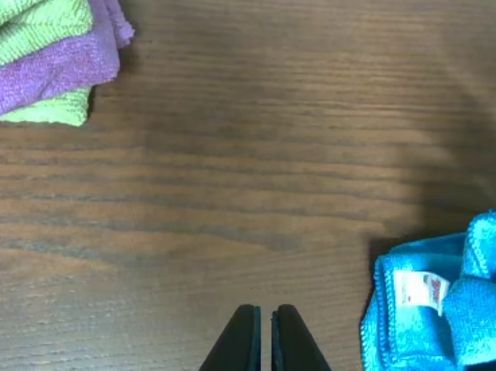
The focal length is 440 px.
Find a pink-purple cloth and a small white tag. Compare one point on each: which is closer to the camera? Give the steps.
Pink-purple cloth: at (75, 63), depth ≈ 20.3 cm
Small white tag: at (418, 285), depth ≈ 24.6 cm
Compare the depths: 20.3 < 24.6
Answer: pink-purple cloth
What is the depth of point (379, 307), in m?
0.26
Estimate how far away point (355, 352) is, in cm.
26.2
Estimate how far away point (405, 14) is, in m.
0.33
